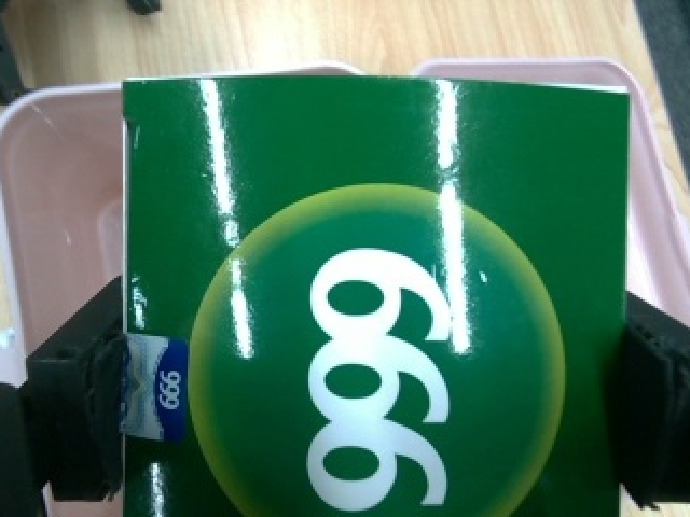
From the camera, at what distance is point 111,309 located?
0.075 m

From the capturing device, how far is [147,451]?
0.234 feet

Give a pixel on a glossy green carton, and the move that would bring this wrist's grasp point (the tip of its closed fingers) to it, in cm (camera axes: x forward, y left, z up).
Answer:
(376, 216), offset (-4.1, -0.3, 1.3)

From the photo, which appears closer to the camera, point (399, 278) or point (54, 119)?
point (399, 278)

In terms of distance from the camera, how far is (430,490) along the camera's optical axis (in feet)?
0.244

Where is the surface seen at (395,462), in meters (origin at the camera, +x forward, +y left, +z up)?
(0.073, -0.008, -0.032)

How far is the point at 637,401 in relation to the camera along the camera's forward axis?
7.4 centimetres

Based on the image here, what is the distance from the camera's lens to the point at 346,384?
7.2 centimetres

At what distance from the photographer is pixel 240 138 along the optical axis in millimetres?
70

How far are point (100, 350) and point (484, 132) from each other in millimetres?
66

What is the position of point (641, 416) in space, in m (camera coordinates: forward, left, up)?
(0.073, -0.044, -0.024)

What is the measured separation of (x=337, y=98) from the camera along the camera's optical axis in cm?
7.1

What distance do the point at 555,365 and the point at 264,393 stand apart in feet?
0.150

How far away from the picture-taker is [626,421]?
0.076 m

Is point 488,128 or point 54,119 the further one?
point 54,119

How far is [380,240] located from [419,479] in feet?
0.125

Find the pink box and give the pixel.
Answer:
(52, 216)

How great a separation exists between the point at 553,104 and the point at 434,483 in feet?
0.202
